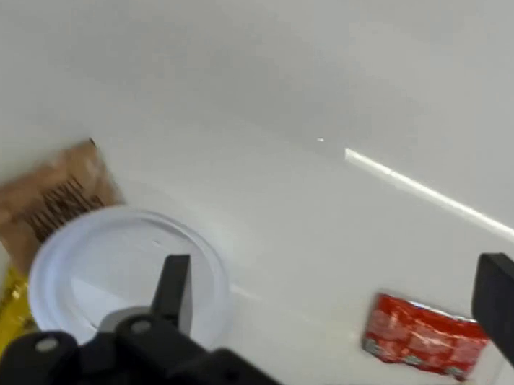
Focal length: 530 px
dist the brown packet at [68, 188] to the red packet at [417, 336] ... 188 millimetres
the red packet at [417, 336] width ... 33 millimetres
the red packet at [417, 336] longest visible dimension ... 59 millimetres
